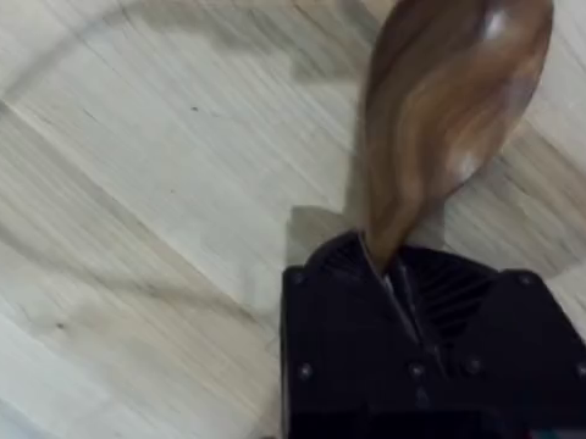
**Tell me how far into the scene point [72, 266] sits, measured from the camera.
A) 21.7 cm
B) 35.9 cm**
A) 21.7 cm

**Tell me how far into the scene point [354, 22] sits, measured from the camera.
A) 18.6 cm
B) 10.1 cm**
A) 18.6 cm

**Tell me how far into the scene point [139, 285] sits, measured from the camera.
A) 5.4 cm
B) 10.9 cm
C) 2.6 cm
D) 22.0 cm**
D) 22.0 cm

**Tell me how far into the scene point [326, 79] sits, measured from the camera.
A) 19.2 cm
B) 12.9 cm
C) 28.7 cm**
A) 19.2 cm

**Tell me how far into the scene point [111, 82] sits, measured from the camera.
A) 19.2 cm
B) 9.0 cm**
A) 19.2 cm

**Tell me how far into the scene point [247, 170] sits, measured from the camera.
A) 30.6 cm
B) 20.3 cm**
B) 20.3 cm

